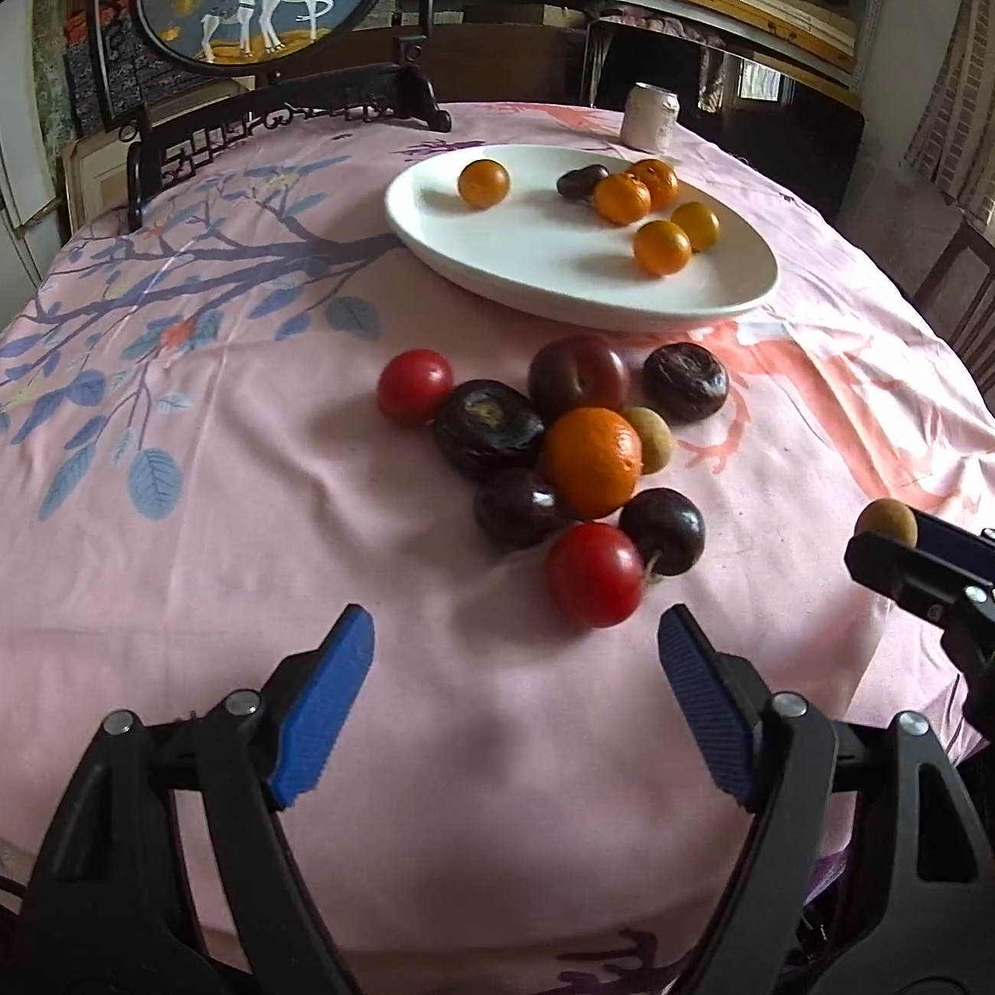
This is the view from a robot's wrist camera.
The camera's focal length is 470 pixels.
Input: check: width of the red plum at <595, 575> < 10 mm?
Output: No.
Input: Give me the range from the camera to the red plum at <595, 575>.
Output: About 134 mm.
